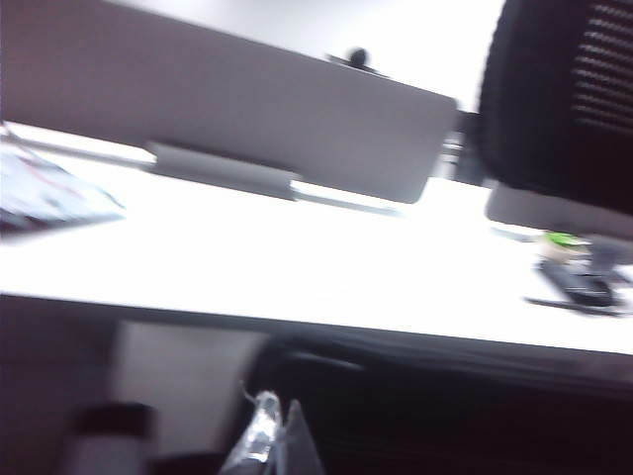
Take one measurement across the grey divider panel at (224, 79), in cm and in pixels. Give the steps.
Physical size ≈ 28.3 cm
Endpoints: (209, 152), (234, 35)
Apparent size = sqrt((234 - 209)^2 + (152 - 35)^2) = 120 px
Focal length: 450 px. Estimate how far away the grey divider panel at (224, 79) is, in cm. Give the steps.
Depth = focal length * physical size / apparent size = 450 * 28.3 / 120 = 106.1 cm
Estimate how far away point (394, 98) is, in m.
1.191
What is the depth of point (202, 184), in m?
1.051
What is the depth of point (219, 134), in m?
1.131
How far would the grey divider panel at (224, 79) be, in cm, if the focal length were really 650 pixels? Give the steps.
Depth = focal length * physical size / apparent size = 650 * 28.3 / 120 = 153.3 cm
